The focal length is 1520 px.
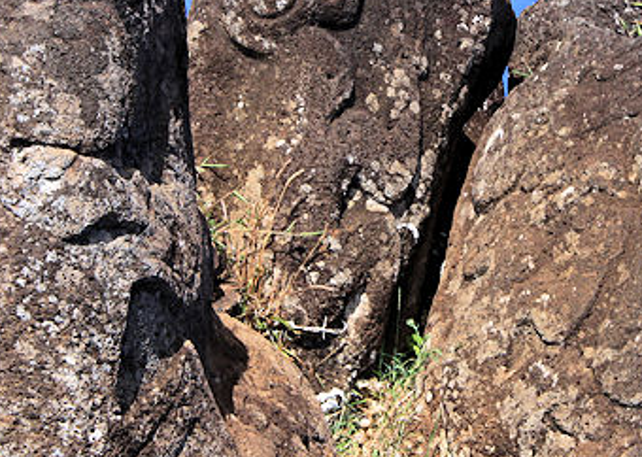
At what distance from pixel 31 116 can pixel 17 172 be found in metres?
0.16

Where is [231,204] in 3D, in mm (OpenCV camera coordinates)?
(-352, -94, 6043)

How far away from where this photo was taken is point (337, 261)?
19.6ft

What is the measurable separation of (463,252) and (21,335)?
2.17 meters

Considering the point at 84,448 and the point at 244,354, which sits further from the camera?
the point at 244,354

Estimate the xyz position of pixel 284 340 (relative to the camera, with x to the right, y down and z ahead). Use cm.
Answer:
(-14, 44, 595)

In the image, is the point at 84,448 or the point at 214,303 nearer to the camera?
the point at 84,448

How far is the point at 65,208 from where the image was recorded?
4051 millimetres

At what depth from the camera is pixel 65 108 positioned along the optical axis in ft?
13.5

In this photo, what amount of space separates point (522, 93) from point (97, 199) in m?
2.16

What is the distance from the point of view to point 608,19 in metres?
6.27

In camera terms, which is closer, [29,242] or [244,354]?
[29,242]

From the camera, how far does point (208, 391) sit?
4.44 metres

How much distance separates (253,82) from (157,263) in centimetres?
197

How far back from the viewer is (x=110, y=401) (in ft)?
13.5

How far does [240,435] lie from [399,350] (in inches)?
59.9

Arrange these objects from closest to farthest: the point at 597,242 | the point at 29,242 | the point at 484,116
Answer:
1. the point at 29,242
2. the point at 597,242
3. the point at 484,116

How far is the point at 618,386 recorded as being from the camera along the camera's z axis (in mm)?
5048

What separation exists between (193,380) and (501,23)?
257cm

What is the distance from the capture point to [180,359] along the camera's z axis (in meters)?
4.34

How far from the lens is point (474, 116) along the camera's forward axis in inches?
245

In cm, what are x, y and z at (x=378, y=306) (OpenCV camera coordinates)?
(23, 31, 602)

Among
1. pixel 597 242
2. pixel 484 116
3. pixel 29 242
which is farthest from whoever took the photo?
pixel 484 116
